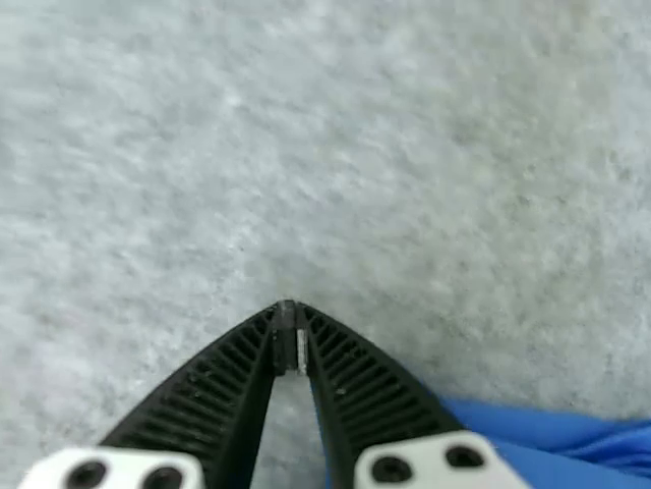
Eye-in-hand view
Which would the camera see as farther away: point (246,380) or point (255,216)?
point (255,216)

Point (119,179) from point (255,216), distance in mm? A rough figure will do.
34 mm

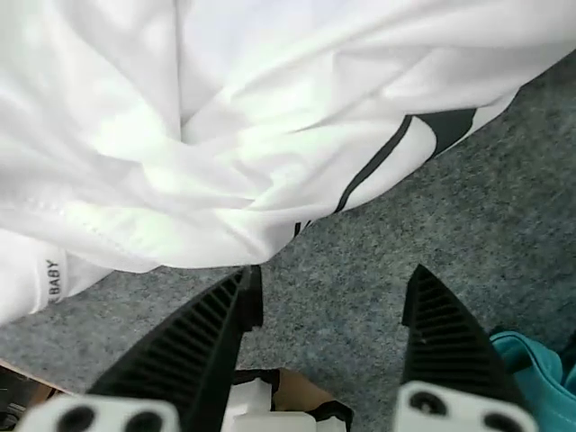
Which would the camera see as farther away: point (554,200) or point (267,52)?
point (554,200)

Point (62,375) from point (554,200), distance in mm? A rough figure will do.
244 mm

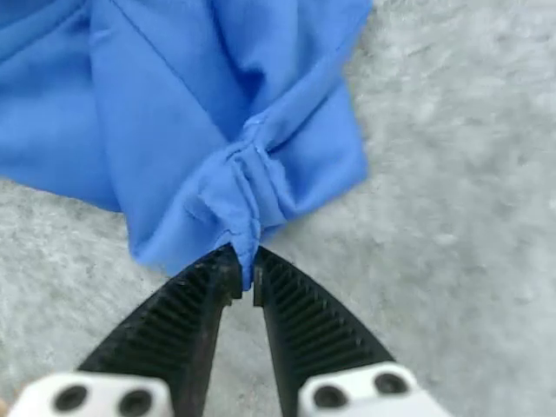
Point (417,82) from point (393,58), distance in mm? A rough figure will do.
13 mm

